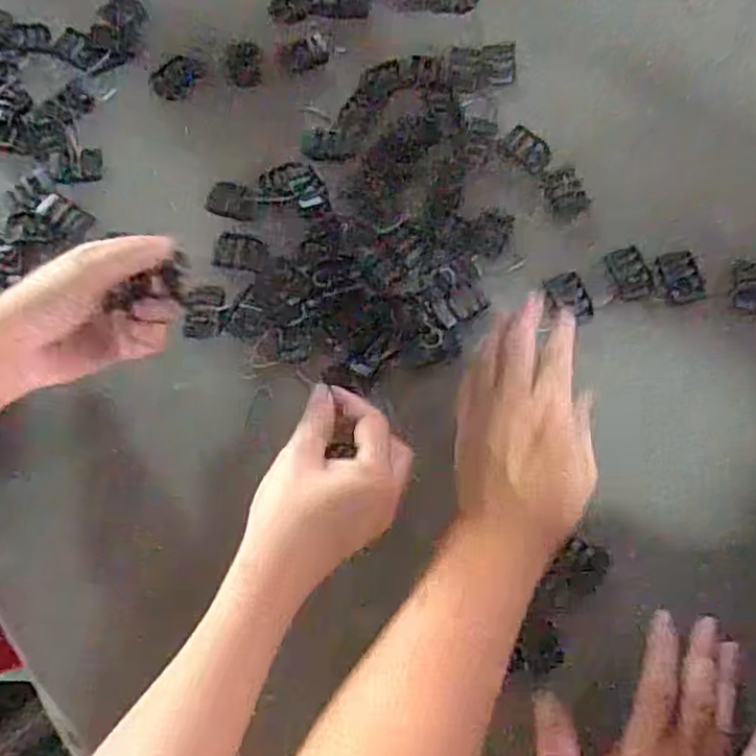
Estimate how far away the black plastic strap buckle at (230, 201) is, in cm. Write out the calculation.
Endpoints: (207, 195), (256, 208)
True size ≈ 3.7 cm
Apparent size = sqrt((256 - 207)^2 + (208 - 195)^2) = 51 px
Focal length ≈ 710 px
Distance from the camera = focal length * true size / apparent size = 710 * 3.7 / 51 = 51.5 cm
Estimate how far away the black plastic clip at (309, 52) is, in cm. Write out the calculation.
Endpoints: (289, 51), (331, 51)
True size ≈ 3.3 cm
Apparent size = 331 - 289 = 42 px
Distance from the camera = focal length * true size / apparent size = 710 * 3.3 / 42 = 55.8 cm
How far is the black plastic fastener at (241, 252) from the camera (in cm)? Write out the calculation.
Endpoints: (213, 247), (269, 255)
True size ≈ 4.1 cm
Apparent size = sqrt((269 - 213)^2 + (255 - 247)^2) = 57 px
Distance from the camera = focal length * true size / apparent size = 710 * 4.1 / 57 = 51.1 cm
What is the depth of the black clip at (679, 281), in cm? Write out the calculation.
Endpoints: (674, 251), (686, 304)
True size ≈ 3.8 cm
Apparent size = sqrt((686 - 674)^2 + (304 - 251)^2) = 54 px
Distance from the camera = focal length * true size / apparent size = 710 * 3.8 / 54 = 50.0 cm
